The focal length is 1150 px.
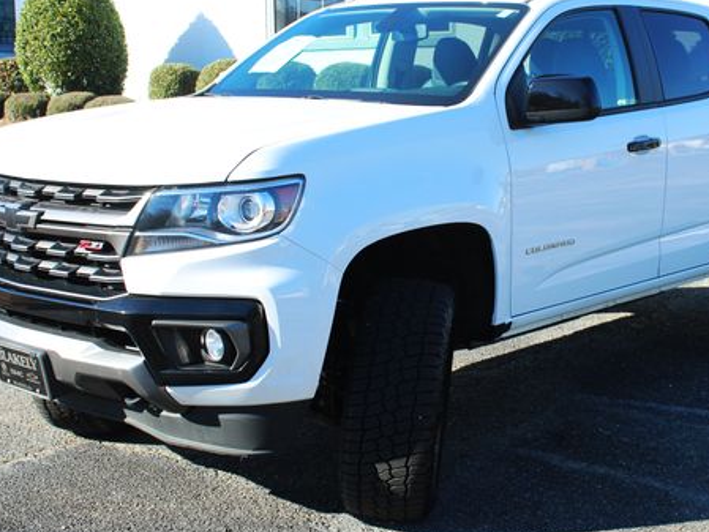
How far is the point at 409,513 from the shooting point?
13.3ft

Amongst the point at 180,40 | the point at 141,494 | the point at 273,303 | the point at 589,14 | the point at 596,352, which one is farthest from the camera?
the point at 180,40

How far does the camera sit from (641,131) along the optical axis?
518cm

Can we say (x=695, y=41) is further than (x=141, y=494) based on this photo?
Yes

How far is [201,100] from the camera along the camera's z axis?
16.9 feet

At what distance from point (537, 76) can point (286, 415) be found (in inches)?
75.5

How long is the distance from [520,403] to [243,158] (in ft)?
7.82

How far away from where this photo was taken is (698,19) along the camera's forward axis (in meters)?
6.06

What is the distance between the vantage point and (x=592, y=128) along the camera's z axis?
4916 millimetres

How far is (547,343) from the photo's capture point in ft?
22.1

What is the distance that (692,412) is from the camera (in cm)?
537

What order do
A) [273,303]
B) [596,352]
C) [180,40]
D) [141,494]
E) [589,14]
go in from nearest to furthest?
[273,303] < [141,494] < [589,14] < [596,352] < [180,40]

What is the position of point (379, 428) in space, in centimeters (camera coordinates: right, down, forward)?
(9, 56, 394)

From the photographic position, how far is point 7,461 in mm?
4854

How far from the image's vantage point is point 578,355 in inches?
253

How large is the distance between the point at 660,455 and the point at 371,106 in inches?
74.6

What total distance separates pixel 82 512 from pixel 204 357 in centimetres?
96

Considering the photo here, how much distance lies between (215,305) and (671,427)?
2.47 metres

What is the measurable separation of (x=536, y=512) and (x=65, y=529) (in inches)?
66.5

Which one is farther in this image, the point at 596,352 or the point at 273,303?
the point at 596,352

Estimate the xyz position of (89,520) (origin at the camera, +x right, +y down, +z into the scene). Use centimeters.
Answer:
(-95, 92, 420)

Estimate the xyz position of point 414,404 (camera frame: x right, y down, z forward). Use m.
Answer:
(0.21, 0.48, 3.94)
